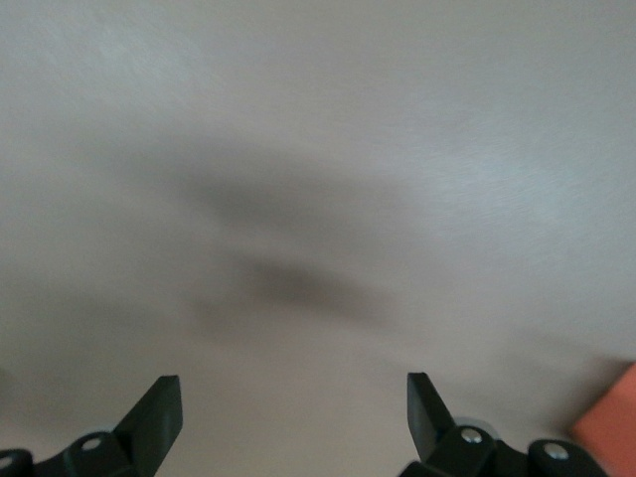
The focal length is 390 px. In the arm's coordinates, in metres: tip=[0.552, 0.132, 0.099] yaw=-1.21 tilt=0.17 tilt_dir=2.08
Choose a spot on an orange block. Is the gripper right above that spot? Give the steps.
Orange block: at (606, 431)
Where the gripper would land: (327, 306)
Gap right in the picture ≈ 0.174 m
Gap up in the picture ≈ -0.069 m
Picture right, in the arm's axes = (cos(yaw), sin(yaw)) = (cos(-1.21), sin(-1.21)) = (0.353, -0.936)
Picture up, in the arm's axes = (-sin(yaw), cos(yaw)) = (0.936, 0.353)
Move = gap right × picture right + gap up × picture up = 0.174 × (0.353, -0.936) + (-0.069) × (0.936, 0.353) = (-0.003, -0.187) m
Goal = tip + move = (0.552, 0.132) + (-0.003, -0.187) = (0.549, -0.055) m
Length of the move = √((-0.003)² + (-0.187)²) = 0.187 m
Lined up (within 0.02 m)? 0.187 ≥ 0.02, so no
